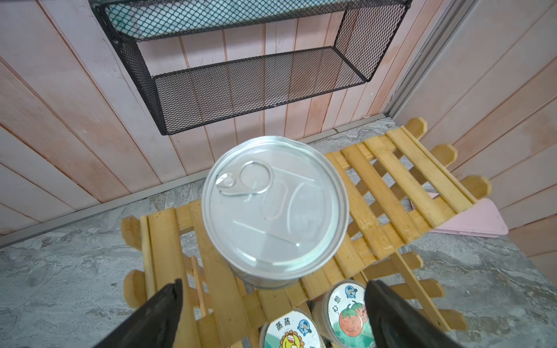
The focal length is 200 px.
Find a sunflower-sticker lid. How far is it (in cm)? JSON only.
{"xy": [292, 331], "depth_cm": 26.4}
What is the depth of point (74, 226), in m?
0.417
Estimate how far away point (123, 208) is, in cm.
44.2
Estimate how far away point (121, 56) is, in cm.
15.9
